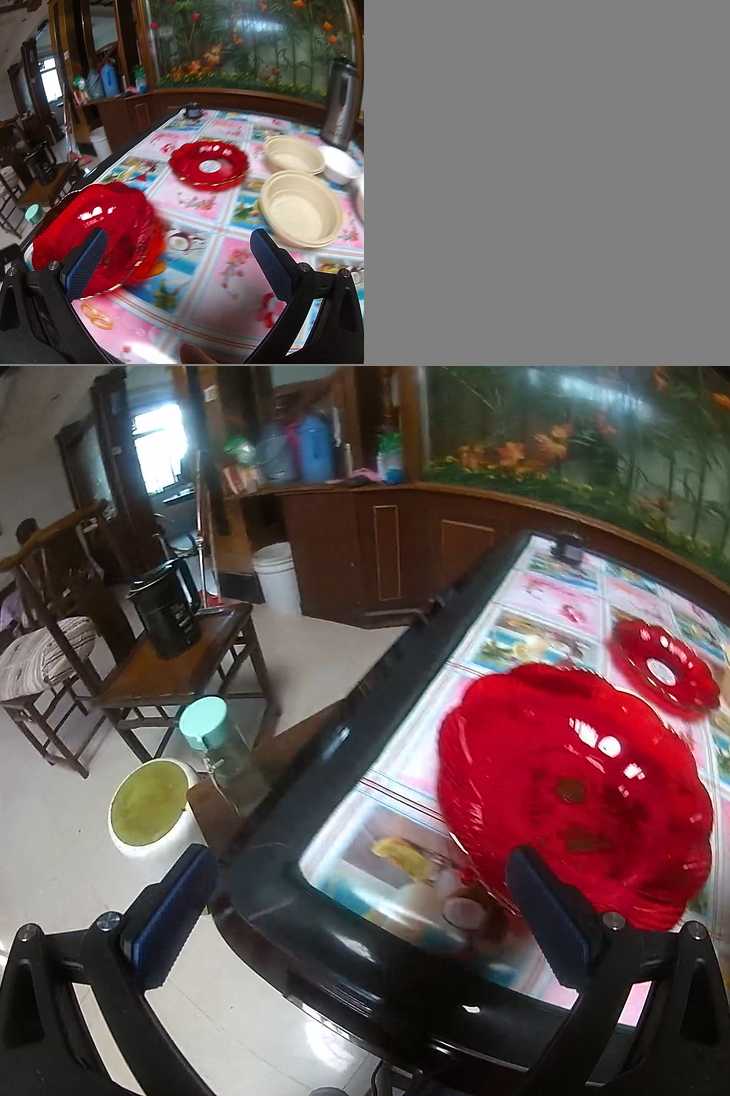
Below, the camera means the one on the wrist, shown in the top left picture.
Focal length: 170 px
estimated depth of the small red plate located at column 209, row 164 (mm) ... 365
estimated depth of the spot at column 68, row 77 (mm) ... 1435
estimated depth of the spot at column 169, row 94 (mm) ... 1324
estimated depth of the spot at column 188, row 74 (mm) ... 1205
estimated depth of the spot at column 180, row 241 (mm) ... 230
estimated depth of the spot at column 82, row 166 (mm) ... 1906
